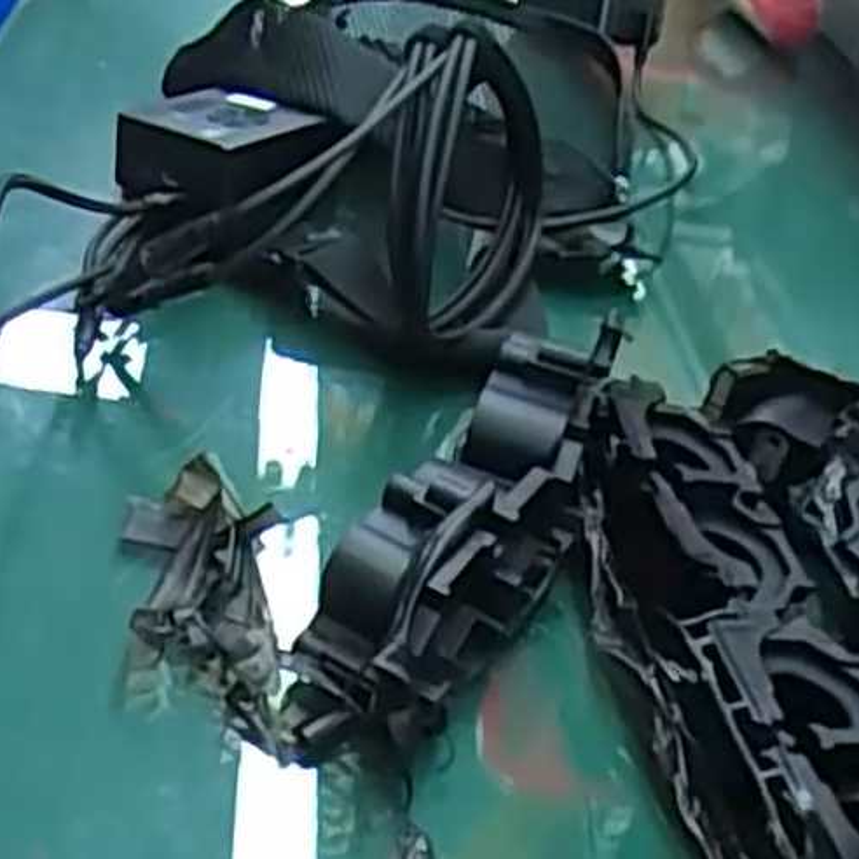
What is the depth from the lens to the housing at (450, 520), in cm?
42.7
